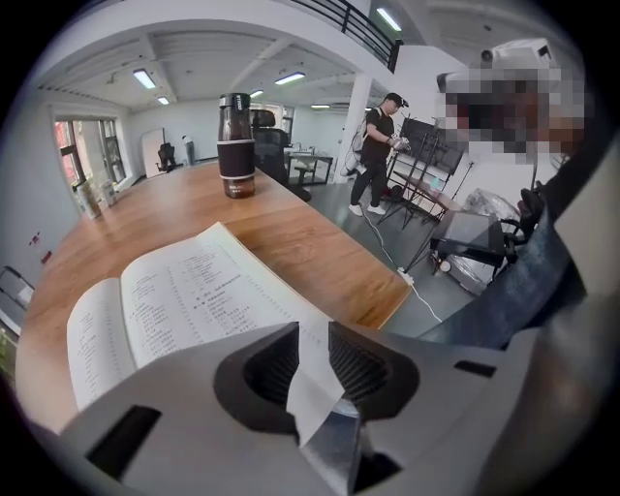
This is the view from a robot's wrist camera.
Depth-wise, point (385,266) or point (235,304): which comes first? point (235,304)
the depth at point (396,219)? 2235 millimeters
distance camera point (228,325) 109 millimeters
